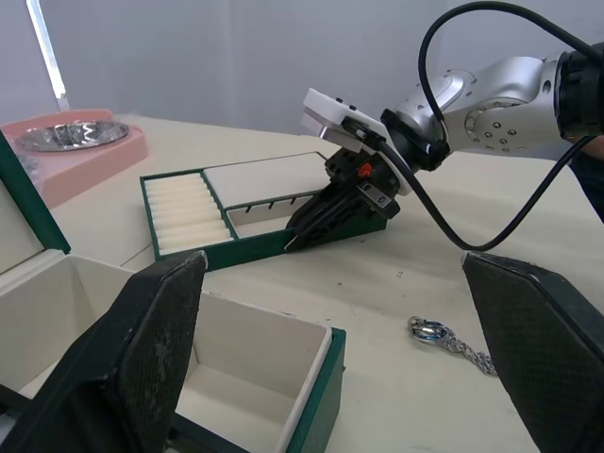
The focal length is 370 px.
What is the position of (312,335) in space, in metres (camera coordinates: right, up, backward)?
(0.005, -0.048, -0.167)

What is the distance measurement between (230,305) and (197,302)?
8.5 cm

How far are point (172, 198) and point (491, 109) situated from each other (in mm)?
289

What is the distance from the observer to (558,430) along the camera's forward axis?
0.215ft

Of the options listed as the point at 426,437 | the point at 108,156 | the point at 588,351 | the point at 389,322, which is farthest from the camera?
the point at 108,156

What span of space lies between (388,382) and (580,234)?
0.879 feet

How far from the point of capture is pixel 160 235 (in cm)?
31.7

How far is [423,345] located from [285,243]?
0.137 m

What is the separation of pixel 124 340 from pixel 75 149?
1.719 ft

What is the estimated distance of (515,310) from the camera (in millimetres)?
77

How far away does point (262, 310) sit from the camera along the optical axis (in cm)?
17.2

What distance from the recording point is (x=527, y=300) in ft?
0.241

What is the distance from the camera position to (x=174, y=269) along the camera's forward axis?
8.1cm

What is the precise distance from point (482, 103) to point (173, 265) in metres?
0.253

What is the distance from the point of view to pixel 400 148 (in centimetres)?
28.7

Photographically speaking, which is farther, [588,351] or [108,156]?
[108,156]

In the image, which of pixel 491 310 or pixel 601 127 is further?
pixel 601 127

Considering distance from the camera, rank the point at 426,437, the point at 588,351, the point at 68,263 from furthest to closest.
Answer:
the point at 68,263, the point at 426,437, the point at 588,351

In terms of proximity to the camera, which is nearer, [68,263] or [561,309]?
[561,309]

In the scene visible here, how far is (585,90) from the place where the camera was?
225mm

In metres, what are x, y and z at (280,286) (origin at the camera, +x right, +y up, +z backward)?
(-0.016, -0.044, -0.283)

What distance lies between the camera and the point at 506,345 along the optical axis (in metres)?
0.081

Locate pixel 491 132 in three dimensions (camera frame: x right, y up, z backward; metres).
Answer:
(0.138, 0.070, -0.269)
